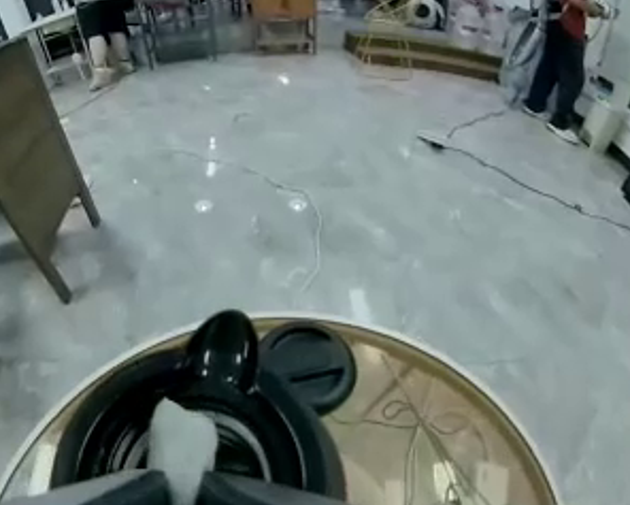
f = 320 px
the depth at the spot at [105, 90]?

~2.46 meters

the depth at the spot at [73, 122]?

~1.92 meters

the depth at the spot at [422, 190]?

~1.53 meters

the depth at the spot at [277, 278]?

~1.04 meters

